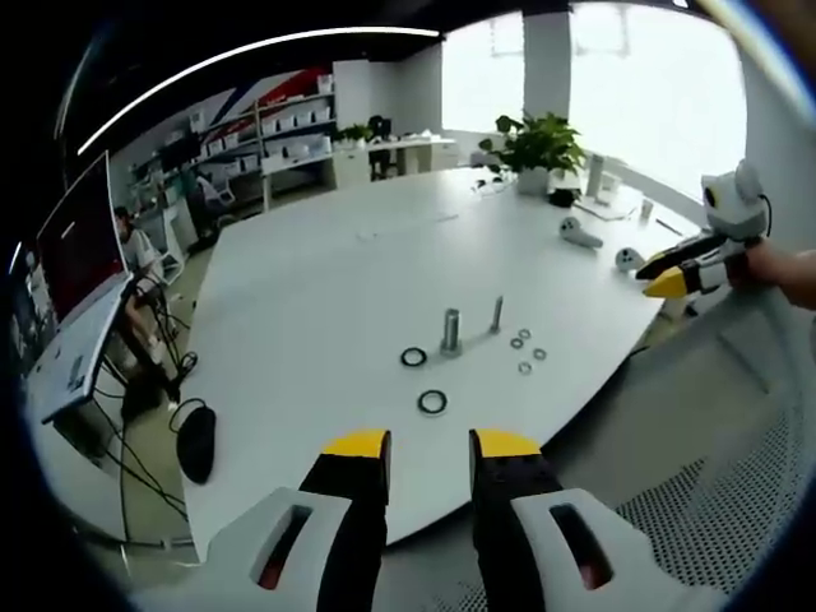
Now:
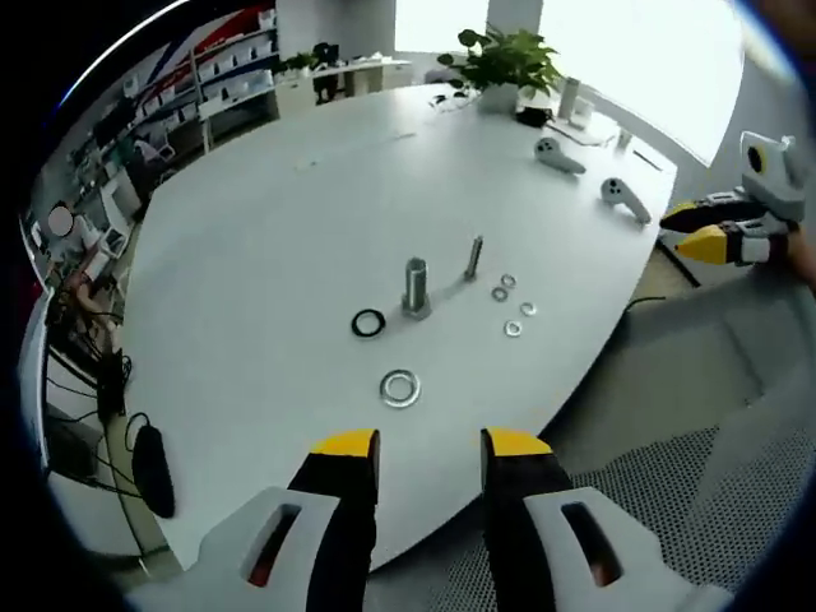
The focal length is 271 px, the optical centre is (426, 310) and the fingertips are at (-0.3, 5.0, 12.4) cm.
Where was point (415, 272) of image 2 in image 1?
[451, 317]
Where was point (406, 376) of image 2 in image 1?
[439, 395]
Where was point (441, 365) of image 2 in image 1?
[468, 390]
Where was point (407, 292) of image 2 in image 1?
[445, 336]
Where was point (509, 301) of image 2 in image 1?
[524, 348]
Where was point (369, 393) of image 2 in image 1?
[409, 405]
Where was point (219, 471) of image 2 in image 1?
[263, 451]
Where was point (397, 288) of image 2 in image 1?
[437, 335]
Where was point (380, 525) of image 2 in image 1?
[389, 525]
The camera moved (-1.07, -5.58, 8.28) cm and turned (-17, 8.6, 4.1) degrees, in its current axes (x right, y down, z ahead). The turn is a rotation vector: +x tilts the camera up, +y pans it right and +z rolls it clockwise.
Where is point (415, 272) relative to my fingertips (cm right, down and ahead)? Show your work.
Same point in image 1: (451, 317)
Lens distortion: small
Corrected for the turn = (451, 317) rotated by (17, -8.6, -4.1) degrees = (408, 234)
Disparity in y = 234 - 272 = -38 px
Pixels from centre = 234 - 310 = -76 px
Depth = (focal length · move down - pixels from centre · move ahead) / disparity = (271 · (-5.58) - (-76) · 8.28) / (-38) = (-1512.18 - (-629.28)) / (-38) = -882.9 / (-38) = 23.2 cm
Right of the camera = (x - centre x) · depth / focal length = (415 - 426) · 23.2 / 271 = -0.9 cm
Down from the camera = (y - centre y) · depth / focal length = (272 - 310) · 23.2 / 271 = -3.3 cm
From the fingertips = (right, down, depth) - fingertips = (-0.9, -3.3, 23.2) - (-0.3, 5.0, 12.4) = (-0.6, -8.3, 10.8) cm
Would the fingertips close on that exact spot? no
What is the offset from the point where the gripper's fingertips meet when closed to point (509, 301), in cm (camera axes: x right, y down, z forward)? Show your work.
Same point in image 1: (524, 348)
Lens distortion: too large to triangulate
Estimated depth ≈ 30.2 cm
Right of the camera ≈ 9.6 cm
Down from the camera ≈ -1.1 cm
From the fingertips = (right, down, depth) - fingertips = (9.6, -1.1, 30.2) - (-0.3, 5.0, 12.4) = (9.9, -6.1, 17.8) cm
Would the fingertips close on that exact spot? no
